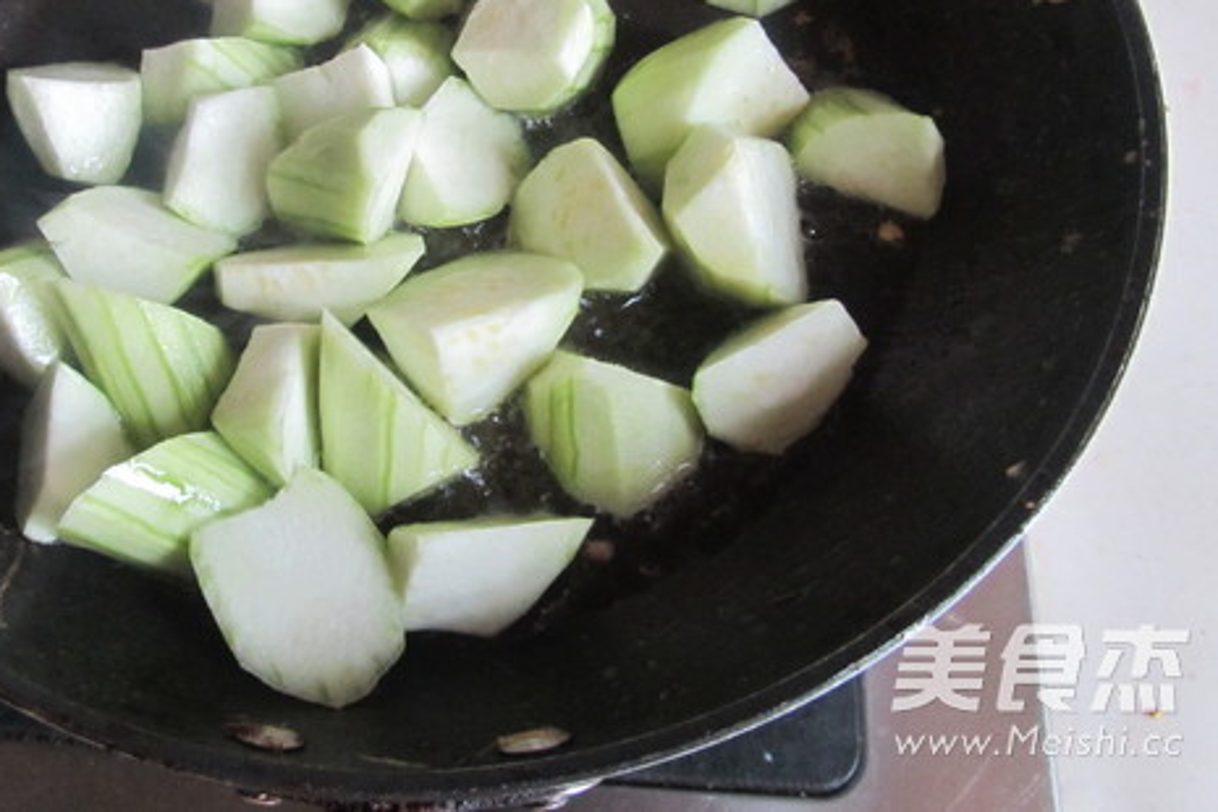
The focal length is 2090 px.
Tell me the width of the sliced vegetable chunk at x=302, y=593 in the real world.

A grasp on the sliced vegetable chunk at x=302, y=593 requires a jaw opening of about 3.7 centimeters.

